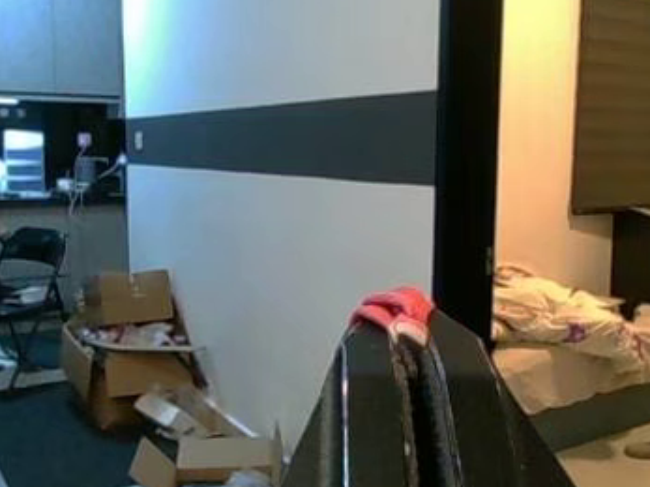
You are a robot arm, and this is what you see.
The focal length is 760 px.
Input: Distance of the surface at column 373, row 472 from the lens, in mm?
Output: Estimated at 73 mm.
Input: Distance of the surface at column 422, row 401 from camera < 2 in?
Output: No.
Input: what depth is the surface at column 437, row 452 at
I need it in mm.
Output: It's roughly 76 mm from the lens.
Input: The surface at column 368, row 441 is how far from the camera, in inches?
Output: About 3 in from the camera.
